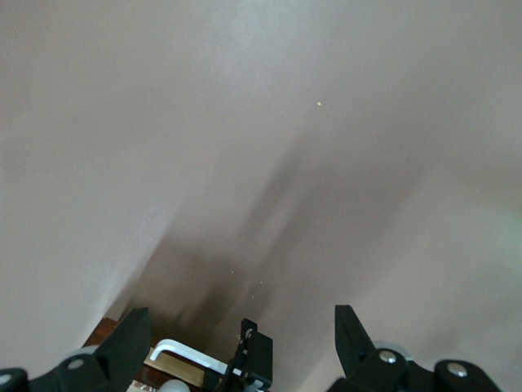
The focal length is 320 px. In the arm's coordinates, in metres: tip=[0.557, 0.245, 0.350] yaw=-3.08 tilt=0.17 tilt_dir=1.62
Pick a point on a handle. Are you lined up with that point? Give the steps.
Handle: at (183, 352)
Spot straight below the gripper: (253, 173)
Error right in the image ≈ -0.087 m
Error up in the image ≈ -0.189 m
Image right, in the arm's axes = (cos(yaw), sin(yaw)) = (cos(-3.08), sin(-3.08)) = (-0.998, -0.062)
Image up, in the arm's axes = (-sin(yaw), cos(yaw)) = (0.062, -0.998)
Move = error right × image right + error up × image up = -0.087 × (-0.998, -0.062) + (-0.189) × (0.062, -0.998) = (0.075, 0.194) m
Target = tip + move = (0.557, 0.245) + (0.075, 0.194) = (0.632, 0.439) m
Length of the move = √(0.075² + 0.194²) = 0.208 m
Lined up (within 0.02 m)? 0.208 ≥ 0.02, so no
